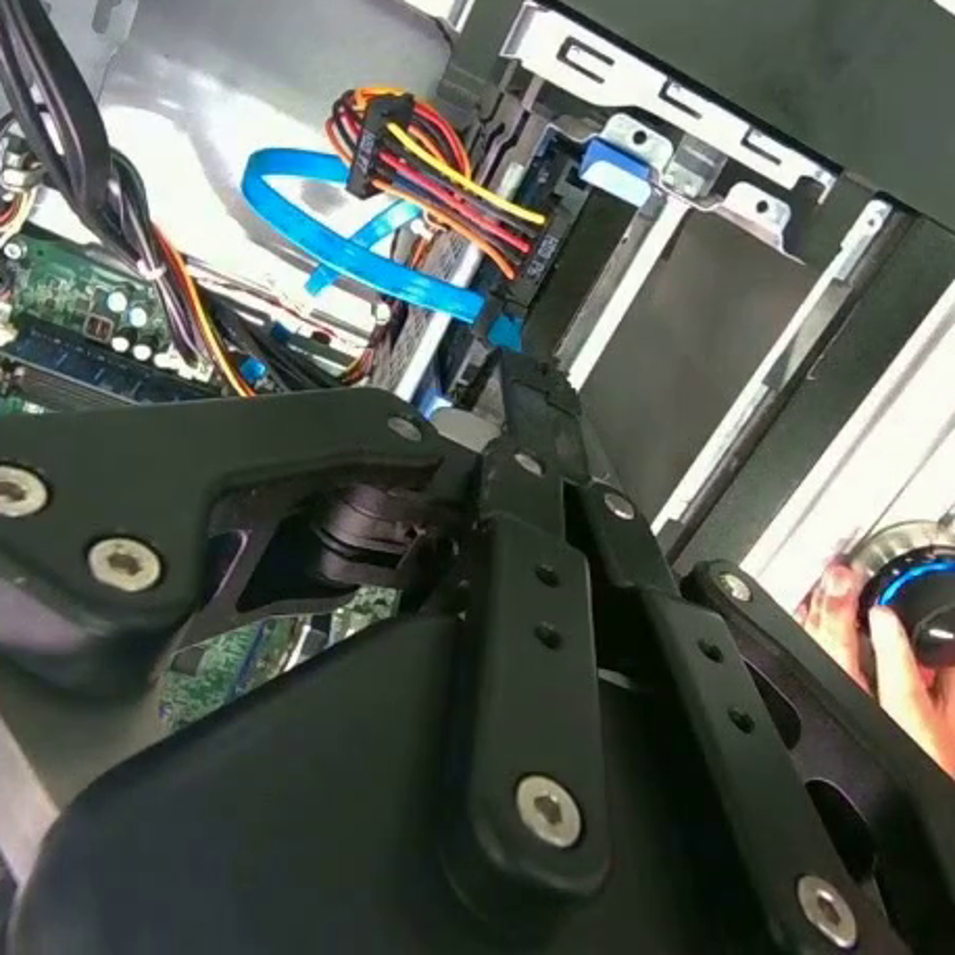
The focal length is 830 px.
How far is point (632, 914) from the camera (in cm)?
6.5
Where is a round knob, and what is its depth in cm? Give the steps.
Pixel: (918, 570)
Edge pixels: (900, 527), (944, 666)
Size in pixels = √((944 − 900)² + (666 − 527)²) = 146 px
Actual size ≈ 7.5 cm
Depth = focal length × actual size / size in pixels = 830 × 7.5 / 146 = 42.6 cm
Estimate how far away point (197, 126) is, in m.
0.328
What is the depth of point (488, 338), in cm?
20.7
